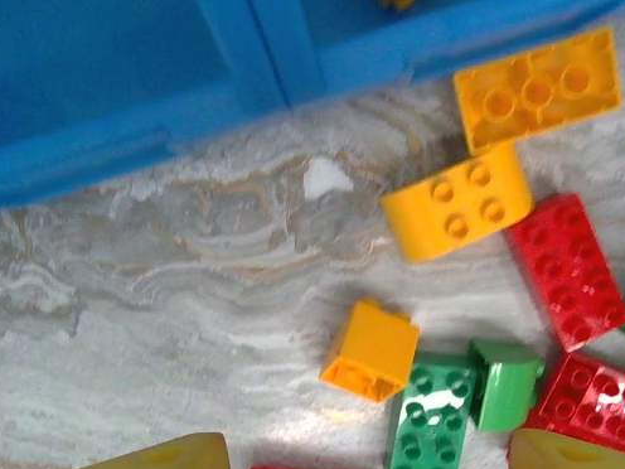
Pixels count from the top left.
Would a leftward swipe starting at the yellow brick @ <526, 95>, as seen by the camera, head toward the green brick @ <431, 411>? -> Yes.
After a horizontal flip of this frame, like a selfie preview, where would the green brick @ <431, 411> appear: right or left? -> Left.
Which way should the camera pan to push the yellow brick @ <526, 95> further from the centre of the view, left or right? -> Left.
